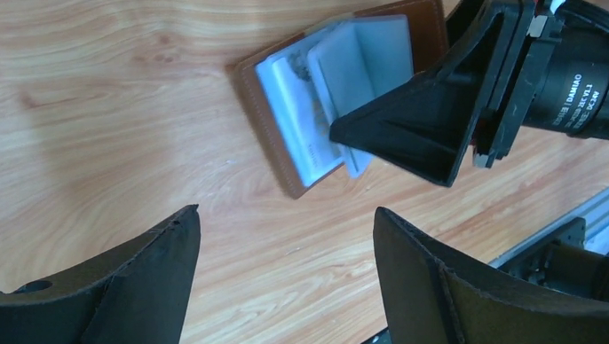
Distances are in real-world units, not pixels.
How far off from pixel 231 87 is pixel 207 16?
0.147 ft

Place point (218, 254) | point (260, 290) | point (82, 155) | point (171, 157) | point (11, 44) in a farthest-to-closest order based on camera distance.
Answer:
point (260, 290) → point (218, 254) → point (171, 157) → point (82, 155) → point (11, 44)

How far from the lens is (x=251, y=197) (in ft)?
0.876

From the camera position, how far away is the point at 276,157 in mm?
272

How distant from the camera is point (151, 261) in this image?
9.3cm

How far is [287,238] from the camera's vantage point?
290 millimetres

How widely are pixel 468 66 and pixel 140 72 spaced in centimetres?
17.5

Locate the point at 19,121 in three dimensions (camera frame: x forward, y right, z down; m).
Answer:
(0.185, -0.143, -0.025)

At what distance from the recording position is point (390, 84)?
0.829 ft

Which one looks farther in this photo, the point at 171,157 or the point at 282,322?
the point at 282,322

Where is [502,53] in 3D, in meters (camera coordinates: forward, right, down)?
(0.174, 0.088, -0.053)

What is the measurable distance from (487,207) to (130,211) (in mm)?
377

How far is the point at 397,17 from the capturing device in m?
0.232

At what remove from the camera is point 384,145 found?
0.776ft

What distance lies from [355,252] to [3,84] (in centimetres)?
26.9

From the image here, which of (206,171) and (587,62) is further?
(206,171)

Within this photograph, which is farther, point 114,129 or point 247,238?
point 247,238

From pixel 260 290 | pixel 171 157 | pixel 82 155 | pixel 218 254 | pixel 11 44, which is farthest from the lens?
pixel 260 290

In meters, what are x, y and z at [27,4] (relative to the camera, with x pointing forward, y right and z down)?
(0.179, -0.135, -0.082)

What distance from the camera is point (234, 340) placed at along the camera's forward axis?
27.9 cm

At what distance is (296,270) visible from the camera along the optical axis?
0.983ft

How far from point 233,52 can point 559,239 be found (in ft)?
1.658

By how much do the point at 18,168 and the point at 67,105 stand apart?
4.0 cm
